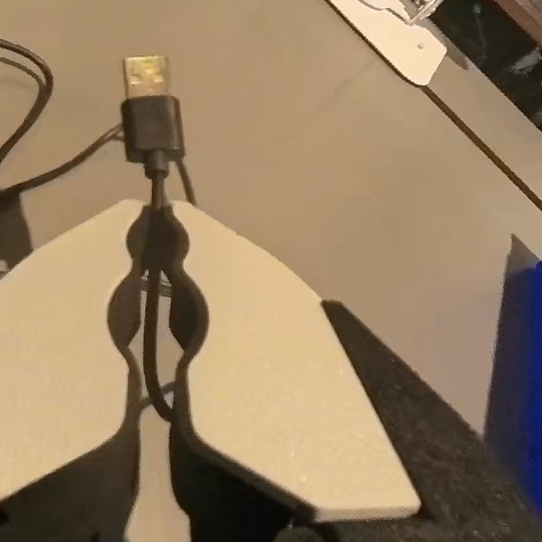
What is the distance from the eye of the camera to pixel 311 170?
0.312 meters

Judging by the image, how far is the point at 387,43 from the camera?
0.485m

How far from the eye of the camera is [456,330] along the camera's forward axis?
1.070 feet

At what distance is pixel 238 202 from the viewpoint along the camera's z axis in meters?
0.256

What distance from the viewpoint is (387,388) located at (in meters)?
0.083

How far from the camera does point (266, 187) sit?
0.277 metres

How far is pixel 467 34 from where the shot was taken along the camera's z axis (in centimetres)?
162.3

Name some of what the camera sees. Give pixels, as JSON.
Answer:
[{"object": "cable", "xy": [154, 294]}]

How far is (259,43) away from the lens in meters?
0.347
